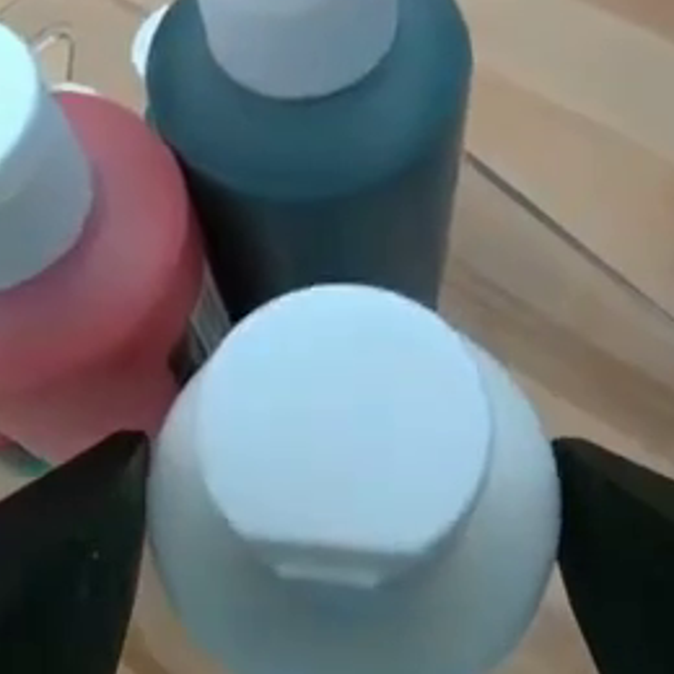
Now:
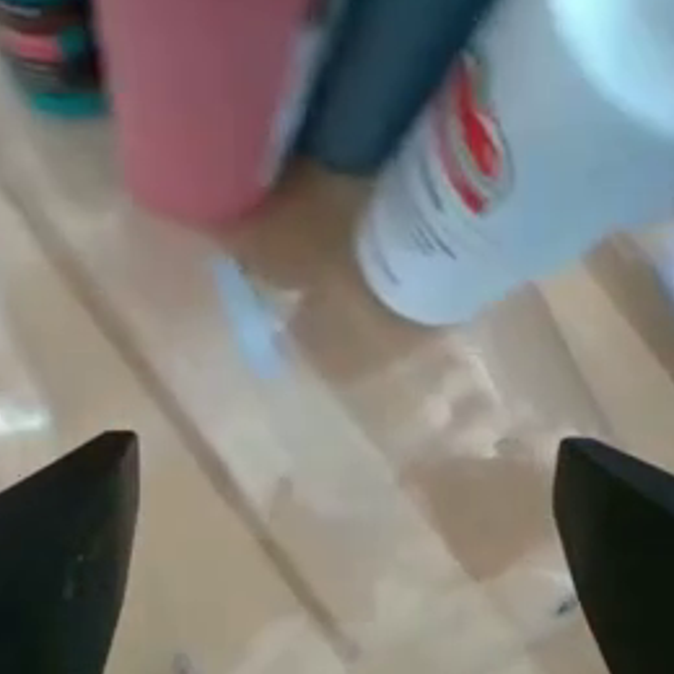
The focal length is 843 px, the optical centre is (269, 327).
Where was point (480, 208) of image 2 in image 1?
hidden
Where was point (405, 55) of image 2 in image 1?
hidden
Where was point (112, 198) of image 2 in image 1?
hidden
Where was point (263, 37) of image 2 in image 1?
[147, 409]
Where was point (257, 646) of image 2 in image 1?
out of view
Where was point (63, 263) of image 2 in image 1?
hidden
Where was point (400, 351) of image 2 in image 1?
hidden
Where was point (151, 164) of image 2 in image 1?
hidden
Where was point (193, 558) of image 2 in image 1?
out of view
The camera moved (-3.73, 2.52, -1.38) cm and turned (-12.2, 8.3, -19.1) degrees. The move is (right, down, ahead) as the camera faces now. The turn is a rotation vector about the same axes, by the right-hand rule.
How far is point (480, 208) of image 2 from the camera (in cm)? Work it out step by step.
Same point in image 1: hidden, so can't triangulate
Depth ≈ 16.8 cm
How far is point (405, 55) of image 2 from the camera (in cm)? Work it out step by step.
Same point in image 1: hidden, so can't triangulate
Depth ≈ 18.3 cm
